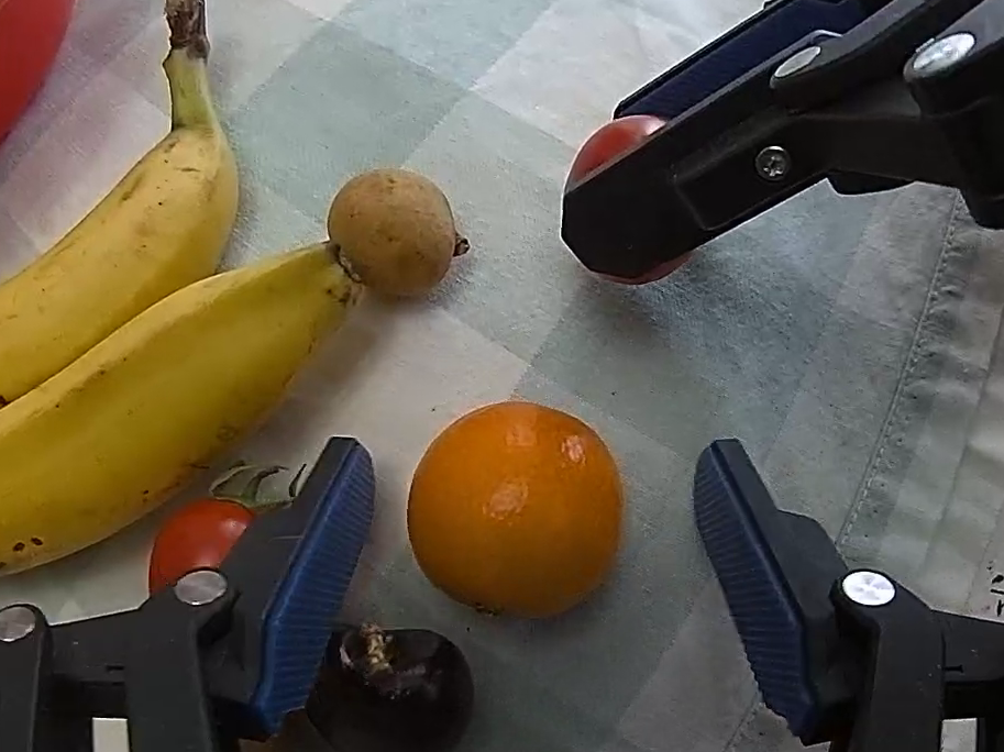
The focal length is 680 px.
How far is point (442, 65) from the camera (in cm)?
17.9
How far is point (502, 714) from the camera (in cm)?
10.9
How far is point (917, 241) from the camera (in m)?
0.15
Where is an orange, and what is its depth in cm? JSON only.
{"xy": [512, 501], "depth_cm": 10.1}
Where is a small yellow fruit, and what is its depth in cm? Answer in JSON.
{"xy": [390, 224], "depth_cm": 13.1}
